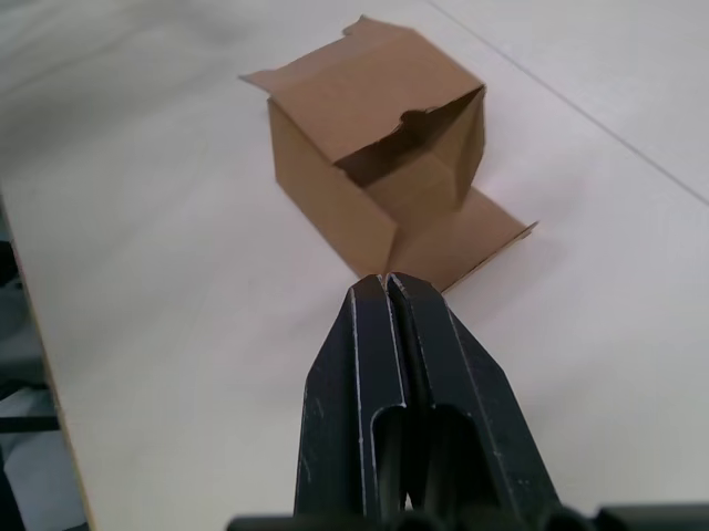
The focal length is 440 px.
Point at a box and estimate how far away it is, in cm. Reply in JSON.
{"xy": [378, 122], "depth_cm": 21.4}
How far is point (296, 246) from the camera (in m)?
0.262
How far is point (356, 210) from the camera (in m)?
0.217
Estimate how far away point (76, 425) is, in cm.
21.3
